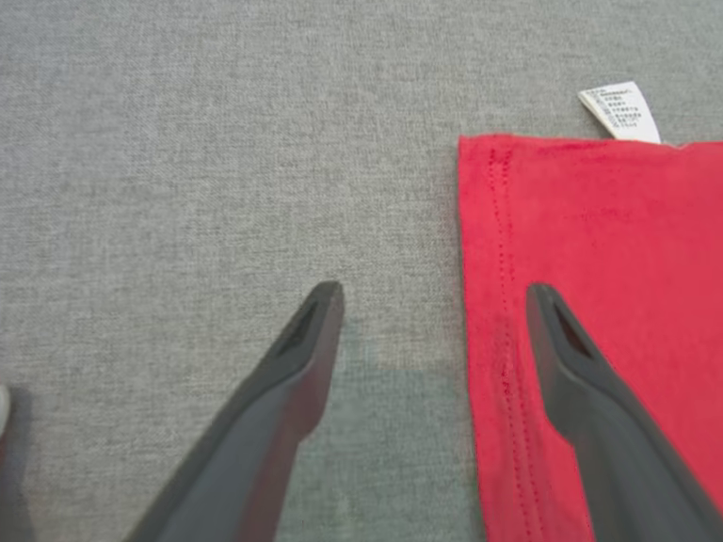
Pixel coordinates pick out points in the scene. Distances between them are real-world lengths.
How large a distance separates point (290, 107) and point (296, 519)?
13.2 centimetres

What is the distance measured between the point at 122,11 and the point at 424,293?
0.153 m

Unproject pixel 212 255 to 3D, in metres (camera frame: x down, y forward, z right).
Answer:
(-0.005, 0.150, -0.046)

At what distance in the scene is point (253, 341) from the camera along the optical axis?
143mm

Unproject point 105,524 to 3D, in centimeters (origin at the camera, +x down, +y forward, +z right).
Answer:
(6.9, 13.1, -6.9)

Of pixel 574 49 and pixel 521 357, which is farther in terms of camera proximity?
pixel 574 49

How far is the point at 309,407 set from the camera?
0.277ft

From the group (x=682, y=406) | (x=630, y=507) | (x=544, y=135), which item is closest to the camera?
(x=630, y=507)

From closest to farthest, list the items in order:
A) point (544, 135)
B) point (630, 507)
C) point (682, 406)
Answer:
point (630, 507)
point (682, 406)
point (544, 135)

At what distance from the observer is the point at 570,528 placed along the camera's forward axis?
124 mm

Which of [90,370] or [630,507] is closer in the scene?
[630,507]

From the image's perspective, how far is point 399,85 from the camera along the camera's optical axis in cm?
16.8

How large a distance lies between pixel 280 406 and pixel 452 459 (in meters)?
0.077

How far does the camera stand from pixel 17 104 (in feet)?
0.550

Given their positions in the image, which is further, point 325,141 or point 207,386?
point 325,141

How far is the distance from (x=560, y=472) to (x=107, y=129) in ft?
0.598

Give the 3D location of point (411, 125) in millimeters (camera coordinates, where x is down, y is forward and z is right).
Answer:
(-52, 163, 18)

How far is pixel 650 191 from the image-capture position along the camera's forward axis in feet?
0.514

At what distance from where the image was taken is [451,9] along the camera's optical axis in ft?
0.592

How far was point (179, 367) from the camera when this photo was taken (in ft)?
0.463

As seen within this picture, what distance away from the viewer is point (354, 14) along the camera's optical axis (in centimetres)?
17.8

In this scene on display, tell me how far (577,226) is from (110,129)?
163 millimetres

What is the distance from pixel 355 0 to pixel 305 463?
6.65 inches
